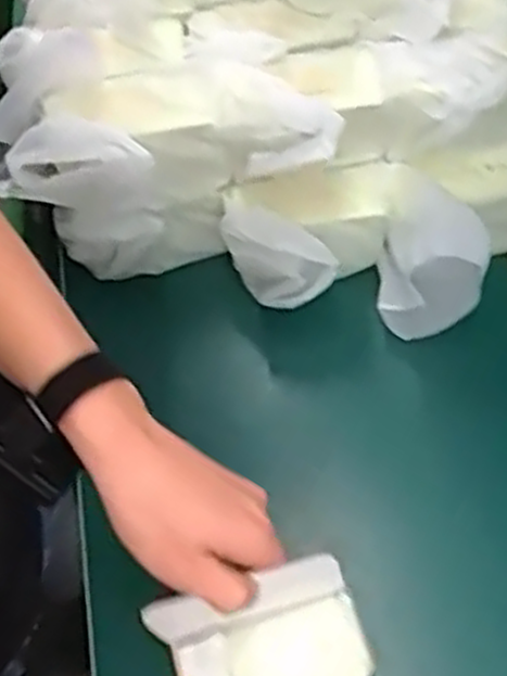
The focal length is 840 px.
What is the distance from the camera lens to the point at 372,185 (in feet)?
2.50

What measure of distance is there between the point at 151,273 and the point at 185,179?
158mm

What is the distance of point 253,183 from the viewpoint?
0.76 meters

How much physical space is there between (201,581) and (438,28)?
0.45 metres

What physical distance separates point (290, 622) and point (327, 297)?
0.36m

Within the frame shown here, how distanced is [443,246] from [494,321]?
0.612ft

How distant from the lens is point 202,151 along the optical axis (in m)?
0.69

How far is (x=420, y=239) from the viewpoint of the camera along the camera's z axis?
689mm

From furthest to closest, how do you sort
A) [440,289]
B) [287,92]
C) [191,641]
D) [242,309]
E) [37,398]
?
[242,309] > [440,289] > [287,92] > [191,641] > [37,398]

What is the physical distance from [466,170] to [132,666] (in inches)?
20.14

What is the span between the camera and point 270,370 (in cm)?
81.8

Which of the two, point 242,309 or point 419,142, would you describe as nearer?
point 419,142

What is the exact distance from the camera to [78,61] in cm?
68.0

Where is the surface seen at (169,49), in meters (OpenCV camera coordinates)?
(-0.069, -0.241, 0.701)

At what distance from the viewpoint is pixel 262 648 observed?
540mm

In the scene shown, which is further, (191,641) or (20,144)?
(20,144)

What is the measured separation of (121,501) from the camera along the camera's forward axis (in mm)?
460

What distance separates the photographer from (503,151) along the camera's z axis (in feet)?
2.42

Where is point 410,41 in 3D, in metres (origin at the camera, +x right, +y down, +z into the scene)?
(0.127, -0.241, 0.666)

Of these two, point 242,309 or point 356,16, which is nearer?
point 356,16

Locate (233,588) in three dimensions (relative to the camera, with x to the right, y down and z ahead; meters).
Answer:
(-0.010, 0.139, 0.478)

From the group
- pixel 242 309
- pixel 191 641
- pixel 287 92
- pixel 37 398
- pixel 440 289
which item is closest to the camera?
pixel 37 398

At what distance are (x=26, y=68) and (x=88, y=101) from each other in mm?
58
